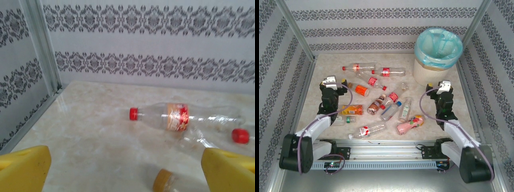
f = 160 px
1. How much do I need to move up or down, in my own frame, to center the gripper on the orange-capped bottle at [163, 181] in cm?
Just 14.2 centimetres down.
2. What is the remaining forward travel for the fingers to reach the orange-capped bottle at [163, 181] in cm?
Approximately 8.6 centimetres.
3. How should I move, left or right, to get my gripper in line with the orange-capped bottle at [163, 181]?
The answer is right.
